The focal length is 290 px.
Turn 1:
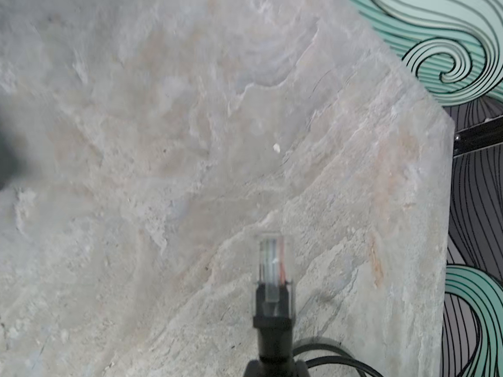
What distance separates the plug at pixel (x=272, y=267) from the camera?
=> The camera is separated from the plug at pixel (x=272, y=267) by 8.2 centimeters.
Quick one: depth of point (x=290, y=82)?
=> Point (x=290, y=82) appears at a camera distance of 31.9 centimeters.
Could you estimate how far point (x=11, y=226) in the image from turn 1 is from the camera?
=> The z-distance from the camera to point (x=11, y=226) in the image from turn 1 is 18.1 centimeters.
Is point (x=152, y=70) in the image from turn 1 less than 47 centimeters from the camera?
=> Yes
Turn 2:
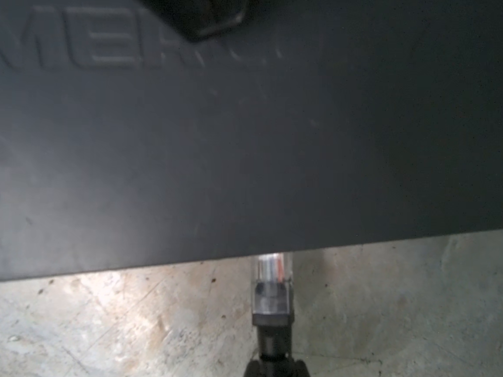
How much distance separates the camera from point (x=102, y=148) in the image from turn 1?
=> Point (x=102, y=148) in the image from turn 1 is at a depth of 21.3 centimeters.
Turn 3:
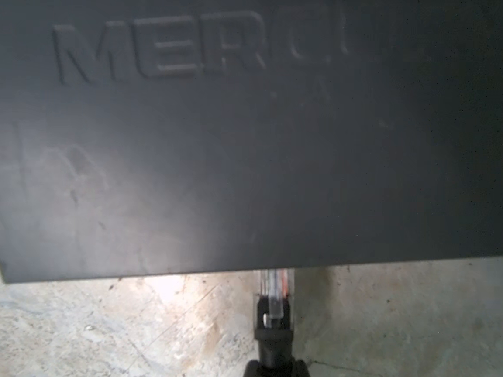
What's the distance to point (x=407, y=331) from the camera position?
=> The picture puts point (x=407, y=331) at a depth of 9.6 centimeters.
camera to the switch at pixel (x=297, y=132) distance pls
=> From the viewpoint of this photo, the switch at pixel (x=297, y=132) is 6.8 centimeters away.
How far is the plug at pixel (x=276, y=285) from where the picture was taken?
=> The plug at pixel (x=276, y=285) sits 8.3 centimeters from the camera.
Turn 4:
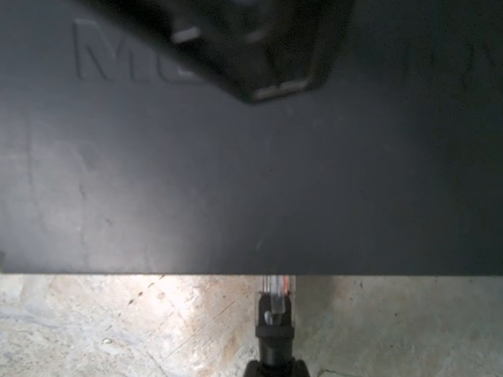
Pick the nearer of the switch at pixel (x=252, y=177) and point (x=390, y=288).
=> Of point (x=390, y=288) and the switch at pixel (x=252, y=177), the one nearer the lens is the switch at pixel (x=252, y=177).
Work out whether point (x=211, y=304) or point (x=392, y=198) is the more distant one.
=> Between point (x=211, y=304) and point (x=392, y=198), the one lying at greater depth is point (x=211, y=304).
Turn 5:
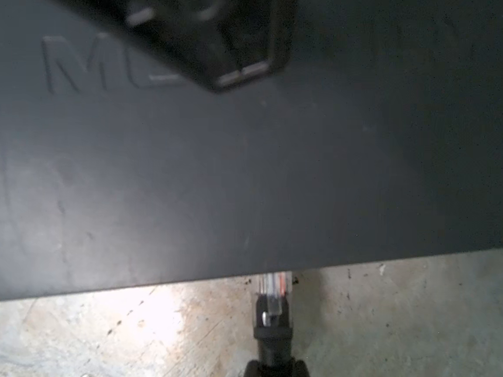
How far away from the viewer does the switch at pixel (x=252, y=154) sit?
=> Seen from the camera, the switch at pixel (x=252, y=154) lies at a depth of 7.4 centimeters.
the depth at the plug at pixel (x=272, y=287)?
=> As far as I can tell, the plug at pixel (x=272, y=287) is 8.4 centimeters from the camera.
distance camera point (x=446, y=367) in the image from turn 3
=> Along the camera's viewing axis, point (x=446, y=367) in the image from turn 3 is 9.7 centimeters out.
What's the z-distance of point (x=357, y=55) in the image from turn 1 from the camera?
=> The distance from the camera to point (x=357, y=55) in the image from turn 1 is 38.9 centimeters.
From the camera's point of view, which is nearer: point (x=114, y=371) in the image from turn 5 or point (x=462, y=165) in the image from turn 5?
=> Point (x=114, y=371) in the image from turn 5 and point (x=462, y=165) in the image from turn 5 differ in depth, and the closer of them is point (x=462, y=165) in the image from turn 5.
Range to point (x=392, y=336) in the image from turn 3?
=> Point (x=392, y=336) in the image from turn 3 lies at roughly 9.7 centimeters from the camera.
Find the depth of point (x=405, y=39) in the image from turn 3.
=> The depth of point (x=405, y=39) in the image from turn 3 is 6.4 centimeters.
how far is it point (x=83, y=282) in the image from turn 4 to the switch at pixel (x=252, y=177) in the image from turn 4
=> Point (x=83, y=282) in the image from turn 4 and the switch at pixel (x=252, y=177) in the image from turn 4 sit about 7.4 centimeters from each other.
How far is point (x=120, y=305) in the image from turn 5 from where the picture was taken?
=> The camera depth at point (x=120, y=305) in the image from turn 5 is 10.1 centimeters.
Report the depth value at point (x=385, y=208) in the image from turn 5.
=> The picture puts point (x=385, y=208) in the image from turn 5 at a depth of 7.4 centimeters.
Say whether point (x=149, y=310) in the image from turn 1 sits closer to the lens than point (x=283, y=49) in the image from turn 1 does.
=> Yes
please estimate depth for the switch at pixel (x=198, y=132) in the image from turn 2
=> The switch at pixel (x=198, y=132) in the image from turn 2 appears at a camera distance of 7.4 centimeters.
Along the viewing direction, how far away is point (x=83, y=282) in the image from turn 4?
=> Point (x=83, y=282) in the image from turn 4 sits 10.6 centimeters from the camera.
